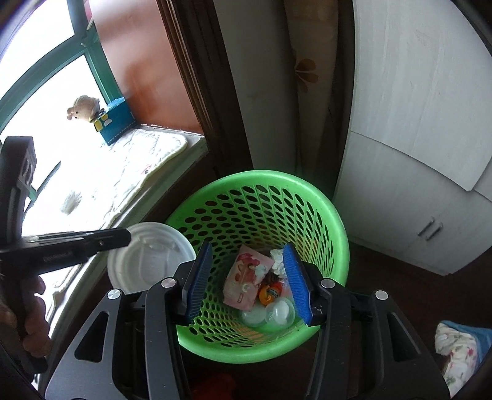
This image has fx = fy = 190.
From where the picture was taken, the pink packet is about 35.9 cm away.
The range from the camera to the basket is 20.5 cm.
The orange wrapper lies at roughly 35.7 cm from the camera.
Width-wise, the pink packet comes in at 6.8 cm.
